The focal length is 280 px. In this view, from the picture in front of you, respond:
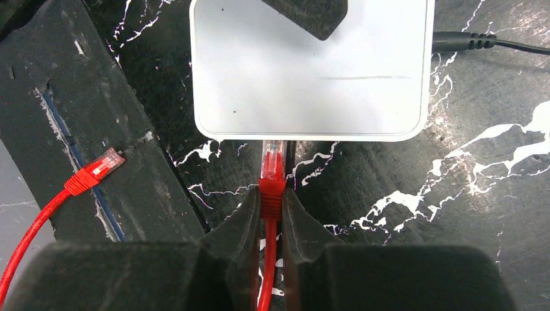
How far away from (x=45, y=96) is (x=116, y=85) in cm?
6.2

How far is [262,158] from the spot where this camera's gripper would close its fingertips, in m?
0.018

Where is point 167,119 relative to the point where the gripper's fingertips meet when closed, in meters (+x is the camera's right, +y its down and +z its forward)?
(-0.057, -0.041, 0.019)

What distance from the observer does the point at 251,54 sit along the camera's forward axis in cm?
12.2

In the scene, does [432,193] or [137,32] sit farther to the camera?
[137,32]

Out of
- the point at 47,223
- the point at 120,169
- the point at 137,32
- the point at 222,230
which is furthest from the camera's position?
the point at 47,223

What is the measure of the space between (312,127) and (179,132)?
0.286 feet

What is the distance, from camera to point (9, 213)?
22.1 centimetres

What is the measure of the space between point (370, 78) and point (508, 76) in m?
0.062

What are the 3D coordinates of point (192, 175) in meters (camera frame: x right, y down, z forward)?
(-0.050, 0.011, 0.169)

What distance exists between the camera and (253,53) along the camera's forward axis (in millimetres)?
121

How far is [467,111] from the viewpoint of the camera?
124 mm

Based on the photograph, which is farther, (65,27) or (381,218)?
(65,27)

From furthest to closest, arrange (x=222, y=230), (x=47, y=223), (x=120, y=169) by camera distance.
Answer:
1. (x=47, y=223)
2. (x=120, y=169)
3. (x=222, y=230)

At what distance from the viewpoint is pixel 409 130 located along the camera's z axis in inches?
4.36

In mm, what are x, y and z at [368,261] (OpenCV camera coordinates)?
(11, 12, 32)

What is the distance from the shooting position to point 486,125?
0.123m

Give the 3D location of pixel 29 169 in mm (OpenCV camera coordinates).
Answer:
(-183, 8, 207)

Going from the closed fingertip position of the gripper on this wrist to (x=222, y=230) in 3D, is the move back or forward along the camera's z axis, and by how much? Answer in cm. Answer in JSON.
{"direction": "back", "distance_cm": 6.1}

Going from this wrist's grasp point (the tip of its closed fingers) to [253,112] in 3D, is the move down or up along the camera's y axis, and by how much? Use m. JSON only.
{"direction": "up", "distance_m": 0.038}

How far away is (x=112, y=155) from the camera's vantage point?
182 millimetres

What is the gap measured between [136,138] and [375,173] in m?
0.146

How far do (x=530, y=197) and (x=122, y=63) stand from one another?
0.737ft

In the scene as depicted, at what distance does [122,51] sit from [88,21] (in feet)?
0.107

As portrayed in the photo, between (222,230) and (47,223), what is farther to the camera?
(47,223)

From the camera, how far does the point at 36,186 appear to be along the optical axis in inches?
8.17

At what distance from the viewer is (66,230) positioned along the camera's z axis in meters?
0.205
